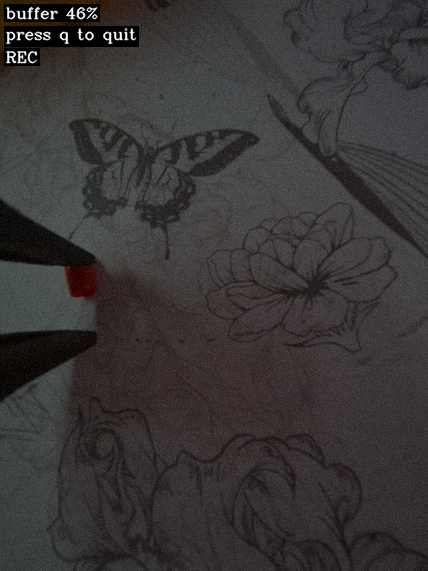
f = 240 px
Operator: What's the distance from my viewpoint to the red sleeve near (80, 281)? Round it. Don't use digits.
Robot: Ten centimetres
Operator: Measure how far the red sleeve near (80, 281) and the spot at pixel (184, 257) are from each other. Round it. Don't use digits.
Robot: Four centimetres
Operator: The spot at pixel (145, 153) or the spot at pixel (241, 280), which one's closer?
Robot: The spot at pixel (241, 280)
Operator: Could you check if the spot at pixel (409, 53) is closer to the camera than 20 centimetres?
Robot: Yes
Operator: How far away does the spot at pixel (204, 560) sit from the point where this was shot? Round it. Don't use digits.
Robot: Seven centimetres
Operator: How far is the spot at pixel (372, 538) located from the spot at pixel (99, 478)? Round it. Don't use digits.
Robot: Nine centimetres
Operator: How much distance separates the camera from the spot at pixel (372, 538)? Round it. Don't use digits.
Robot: Seven centimetres
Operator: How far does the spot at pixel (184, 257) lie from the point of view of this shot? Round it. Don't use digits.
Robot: Ten centimetres
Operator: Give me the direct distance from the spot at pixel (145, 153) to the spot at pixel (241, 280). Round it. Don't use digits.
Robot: Eight centimetres
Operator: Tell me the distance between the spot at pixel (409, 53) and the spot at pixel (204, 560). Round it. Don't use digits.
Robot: Twenty-one centimetres
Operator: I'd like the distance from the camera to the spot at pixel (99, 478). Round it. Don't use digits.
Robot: Eight centimetres
